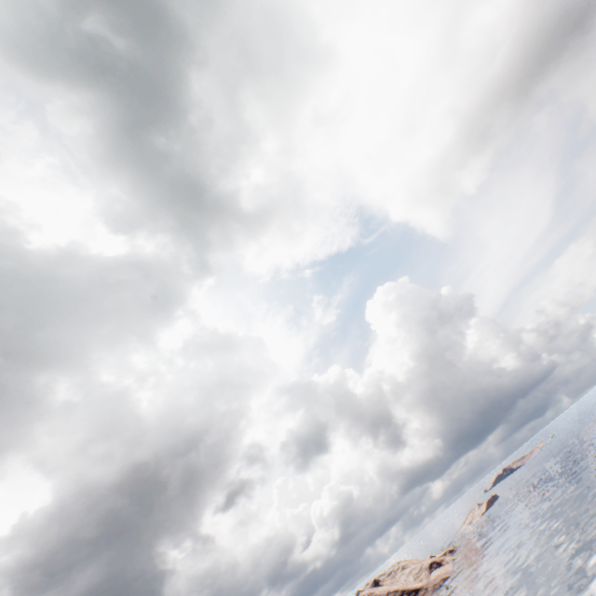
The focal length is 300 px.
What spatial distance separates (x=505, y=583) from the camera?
6106 cm

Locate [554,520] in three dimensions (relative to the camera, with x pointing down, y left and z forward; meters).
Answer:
(53.20, -61.45, 71.38)

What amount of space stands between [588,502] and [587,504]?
0.86m

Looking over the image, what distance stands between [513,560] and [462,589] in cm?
1823

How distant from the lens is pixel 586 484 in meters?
76.5

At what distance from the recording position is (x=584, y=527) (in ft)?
186

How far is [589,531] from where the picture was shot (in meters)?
53.8

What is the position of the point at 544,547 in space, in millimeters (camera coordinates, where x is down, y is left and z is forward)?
(51985, -51402, 62188)

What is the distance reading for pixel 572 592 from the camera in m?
42.2

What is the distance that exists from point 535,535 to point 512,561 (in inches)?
376

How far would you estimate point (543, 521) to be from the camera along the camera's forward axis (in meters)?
75.9

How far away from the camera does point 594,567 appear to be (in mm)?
43406

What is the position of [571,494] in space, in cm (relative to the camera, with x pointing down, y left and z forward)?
(5172, -7211, 7862)

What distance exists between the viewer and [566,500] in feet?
253

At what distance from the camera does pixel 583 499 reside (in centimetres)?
6912
